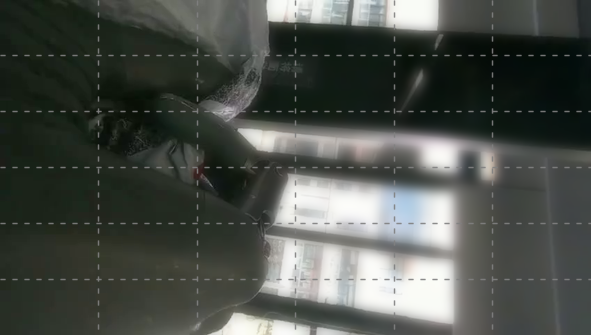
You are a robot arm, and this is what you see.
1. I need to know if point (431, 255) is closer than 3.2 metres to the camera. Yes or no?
yes
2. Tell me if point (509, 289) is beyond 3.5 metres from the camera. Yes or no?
no
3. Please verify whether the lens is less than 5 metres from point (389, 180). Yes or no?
yes
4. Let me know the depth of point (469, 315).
~1.89 metres
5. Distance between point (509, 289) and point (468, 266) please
~0.26 metres
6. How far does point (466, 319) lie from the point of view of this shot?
~1.89 metres
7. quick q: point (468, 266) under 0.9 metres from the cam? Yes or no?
no
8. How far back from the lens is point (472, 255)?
~1.98 metres
